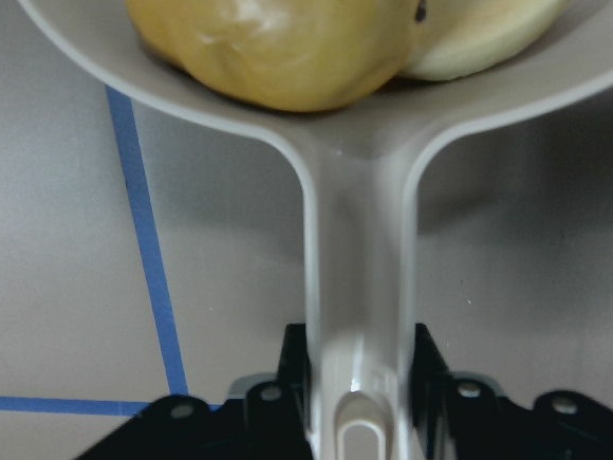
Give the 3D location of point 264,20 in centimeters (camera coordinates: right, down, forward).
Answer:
(-1.0, -5.1, 11.9)

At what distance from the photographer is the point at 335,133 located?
15.0 centimetres

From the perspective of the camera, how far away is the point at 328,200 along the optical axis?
0.490 feet

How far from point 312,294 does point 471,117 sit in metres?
0.068

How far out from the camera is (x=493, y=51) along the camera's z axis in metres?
0.144

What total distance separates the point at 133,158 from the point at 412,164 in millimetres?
122

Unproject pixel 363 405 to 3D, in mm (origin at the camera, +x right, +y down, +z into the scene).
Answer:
(17, 54, 151)

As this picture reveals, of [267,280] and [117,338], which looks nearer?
[267,280]

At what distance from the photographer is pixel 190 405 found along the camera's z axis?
0.347 feet

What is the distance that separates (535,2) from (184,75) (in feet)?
0.340

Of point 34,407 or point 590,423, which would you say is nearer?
point 590,423

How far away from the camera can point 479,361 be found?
0.221 meters

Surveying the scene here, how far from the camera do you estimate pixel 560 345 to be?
0.698 ft

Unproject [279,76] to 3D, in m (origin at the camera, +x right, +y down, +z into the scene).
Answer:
(-0.007, -0.040, 0.129)

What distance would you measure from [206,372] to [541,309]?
0.157m

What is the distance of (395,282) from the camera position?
0.491ft

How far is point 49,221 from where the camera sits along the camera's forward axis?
22.3 cm

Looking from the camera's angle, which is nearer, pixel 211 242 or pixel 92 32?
pixel 92 32

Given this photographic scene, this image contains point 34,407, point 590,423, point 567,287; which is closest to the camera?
point 590,423

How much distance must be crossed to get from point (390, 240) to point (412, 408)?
49 millimetres

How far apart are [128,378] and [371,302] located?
0.506 feet

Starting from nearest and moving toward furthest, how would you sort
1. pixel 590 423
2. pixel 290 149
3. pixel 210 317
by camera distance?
pixel 590 423
pixel 290 149
pixel 210 317

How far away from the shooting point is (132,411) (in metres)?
0.258
